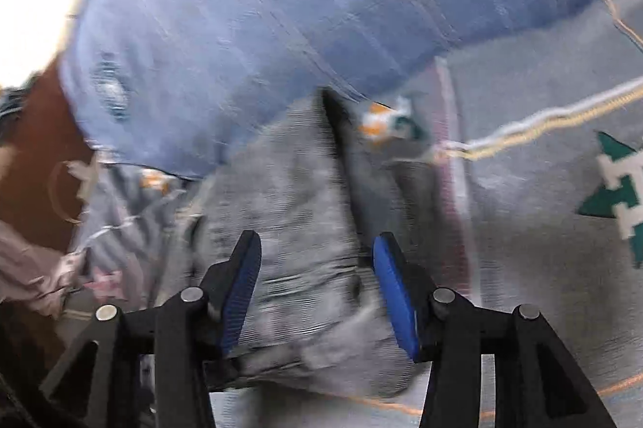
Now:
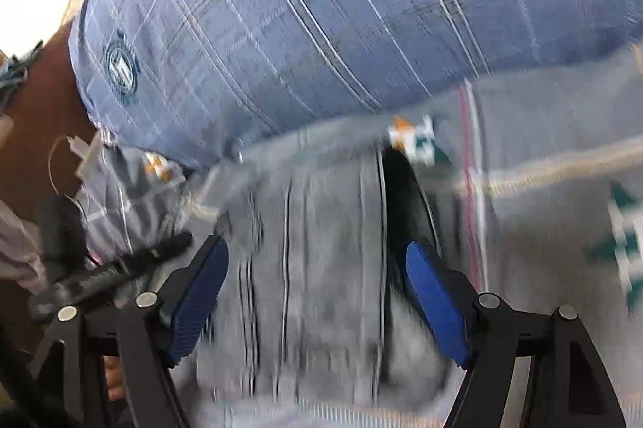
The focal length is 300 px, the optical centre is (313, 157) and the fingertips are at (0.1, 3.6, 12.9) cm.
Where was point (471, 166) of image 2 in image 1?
[447, 137]
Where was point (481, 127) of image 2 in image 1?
[457, 98]
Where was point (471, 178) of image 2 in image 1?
[448, 149]
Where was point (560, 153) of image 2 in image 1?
[539, 112]
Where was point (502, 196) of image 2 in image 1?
[481, 162]
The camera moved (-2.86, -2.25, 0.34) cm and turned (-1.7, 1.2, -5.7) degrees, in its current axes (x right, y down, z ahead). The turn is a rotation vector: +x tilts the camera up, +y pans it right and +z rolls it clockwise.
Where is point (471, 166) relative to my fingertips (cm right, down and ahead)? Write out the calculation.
Match in image 1: (447, 137)
Lens distortion: too large to triangulate
Estimated depth: about 25.0 cm
Right of the camera: about 14.6 cm
Down from the camera: about 0.8 cm
Offset = (right, down, depth) - fingertips = (14.6, 0.8, 25.0) - (0.1, 3.6, 12.9) = (14.5, -2.8, 12.1) cm
Between the fingers? no
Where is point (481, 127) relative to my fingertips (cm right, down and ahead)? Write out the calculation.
Match in image 1: (457, 98)
Lens distortion: too large to triangulate
Estimated depth: about 27.1 cm
Right of the camera: about 17.2 cm
Down from the camera: about -3.1 cm
Offset = (right, down, depth) - fingertips = (17.2, -3.1, 27.1) - (0.1, 3.6, 12.9) = (17.1, -6.7, 14.2) cm
Between the fingers? no
